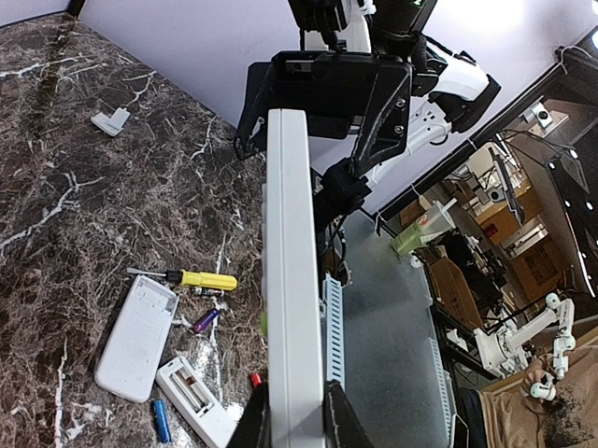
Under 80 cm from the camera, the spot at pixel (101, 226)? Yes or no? yes
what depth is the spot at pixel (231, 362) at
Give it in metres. approx. 0.347 m
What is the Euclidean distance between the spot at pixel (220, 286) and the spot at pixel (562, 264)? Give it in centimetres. approx. 515.3 cm
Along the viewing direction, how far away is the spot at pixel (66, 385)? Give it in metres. approx. 0.210 m
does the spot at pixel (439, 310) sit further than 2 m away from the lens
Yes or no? no
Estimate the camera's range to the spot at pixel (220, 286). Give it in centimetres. approx. 38.9 cm
